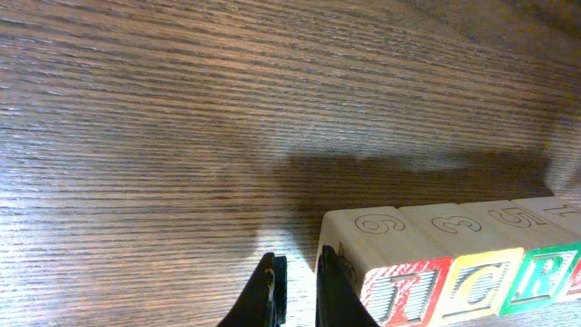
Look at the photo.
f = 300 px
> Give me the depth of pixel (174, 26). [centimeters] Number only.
7.2
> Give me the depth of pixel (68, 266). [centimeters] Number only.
8.7
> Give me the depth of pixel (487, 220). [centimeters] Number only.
10.9
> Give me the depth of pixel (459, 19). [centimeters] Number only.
9.2
